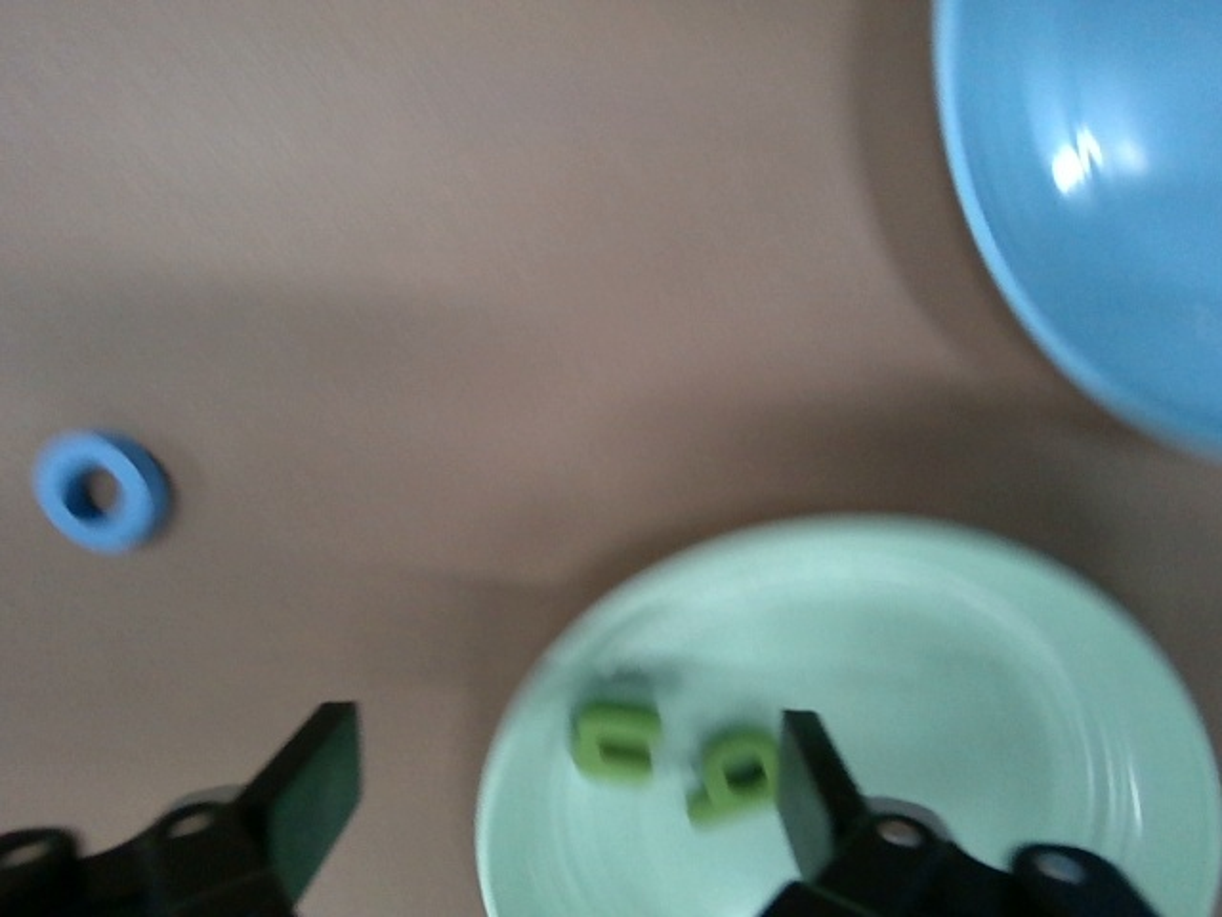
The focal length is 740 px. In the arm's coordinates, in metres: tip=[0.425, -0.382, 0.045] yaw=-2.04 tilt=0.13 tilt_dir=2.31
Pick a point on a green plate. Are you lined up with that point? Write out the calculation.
Green plate: at (986, 692)
Where the gripper would land: (584, 670)
Offset right in the image ≈ 0.109 m
Offset up in the image ≈ -0.009 m
Image right, in the arm's axes = (cos(yaw), sin(yaw)) = (cos(-2.04), sin(-2.04)) = (-0.452, -0.892)
Image up, in the arm's axes = (-sin(yaw), cos(yaw)) = (0.892, -0.452)
Move = offset right × image right + offset up × image up = 0.109 × (-0.452, -0.892) + (-0.009) × (0.892, -0.452) = (-0.057, -0.093) m
Goal = tip + move = (0.425, -0.382) + (-0.057, -0.093) = (0.368, -0.475) m
Length of the move = √((-0.057)² + (-0.093)²) = 0.109 m
Lined up (within 0.02 m)? 0.109 ≥ 0.02, so no
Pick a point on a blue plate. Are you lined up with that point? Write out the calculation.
Blue plate: at (1079, 106)
Where the gripper would land: (584, 670)
Offset right in the image ≈ 0.116 m
Offset up in the image ≈ 0.137 m
Image right, in the arm's axes = (cos(yaw), sin(yaw)) = (cos(-2.04), sin(-2.04)) = (-0.452, -0.892)
Image up, in the arm's axes = (-sin(yaw), cos(yaw)) = (0.892, -0.452)
Move = offset right × image right + offset up × image up = 0.116 × (-0.452, -0.892) + 0.137 × (0.892, -0.452) = (0.070, -0.165) m
Goal = tip + move = (0.425, -0.382) + (0.070, -0.165) = (0.495, -0.547) m
Length of the move = √(0.070² + (-0.165)²) = 0.179 m
Lined up (within 0.02 m)? 0.179 ≥ 0.02, so no
